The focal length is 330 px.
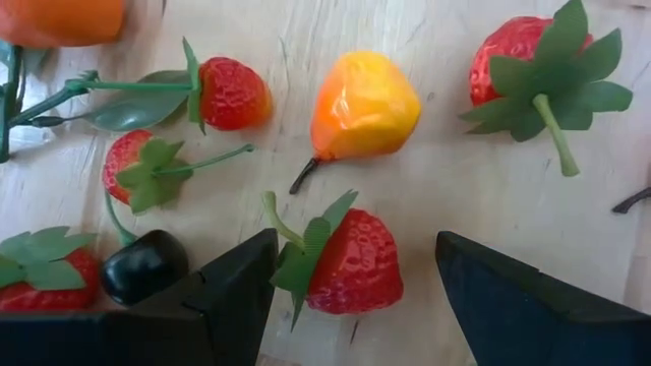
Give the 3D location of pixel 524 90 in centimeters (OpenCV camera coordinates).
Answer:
(5.2, -2.5, 8.6)

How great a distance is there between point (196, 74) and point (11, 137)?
87 millimetres

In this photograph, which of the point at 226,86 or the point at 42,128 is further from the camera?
the point at 42,128

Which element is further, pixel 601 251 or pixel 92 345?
pixel 601 251

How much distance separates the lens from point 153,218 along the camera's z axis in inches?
4.69

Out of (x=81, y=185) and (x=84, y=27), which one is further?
(x=81, y=185)

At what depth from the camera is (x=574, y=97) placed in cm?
8.7

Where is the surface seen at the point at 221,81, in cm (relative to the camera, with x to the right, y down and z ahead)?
(-3.3, -3.2, 10.2)

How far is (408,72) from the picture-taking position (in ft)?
0.370

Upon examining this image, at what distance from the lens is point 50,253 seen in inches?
4.07

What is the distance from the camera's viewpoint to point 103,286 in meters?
0.104

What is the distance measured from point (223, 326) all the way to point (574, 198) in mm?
112

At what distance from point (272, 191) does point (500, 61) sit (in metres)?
0.080

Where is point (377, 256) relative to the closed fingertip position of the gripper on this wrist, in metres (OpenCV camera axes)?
(0.003, 0.000, -0.022)

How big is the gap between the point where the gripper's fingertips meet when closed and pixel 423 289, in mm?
27

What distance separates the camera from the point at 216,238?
0.386 feet

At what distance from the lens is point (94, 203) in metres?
0.122

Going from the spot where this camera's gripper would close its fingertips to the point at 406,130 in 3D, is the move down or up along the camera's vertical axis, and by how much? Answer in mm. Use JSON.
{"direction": "up", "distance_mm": 34}

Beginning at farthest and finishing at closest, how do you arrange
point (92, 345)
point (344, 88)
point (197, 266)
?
point (197, 266)
point (344, 88)
point (92, 345)

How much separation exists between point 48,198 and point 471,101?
0.159 metres

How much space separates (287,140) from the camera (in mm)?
116

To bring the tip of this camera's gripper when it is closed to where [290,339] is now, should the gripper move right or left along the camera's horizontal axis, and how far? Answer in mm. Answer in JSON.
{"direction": "left", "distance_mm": 23}

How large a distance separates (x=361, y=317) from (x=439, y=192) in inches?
1.98

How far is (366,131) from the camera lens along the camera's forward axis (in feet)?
0.295

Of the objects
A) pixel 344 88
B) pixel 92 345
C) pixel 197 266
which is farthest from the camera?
pixel 197 266

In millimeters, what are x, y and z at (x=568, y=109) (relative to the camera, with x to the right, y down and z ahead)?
(66, -21, 90)

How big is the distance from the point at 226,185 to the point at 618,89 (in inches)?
4.64
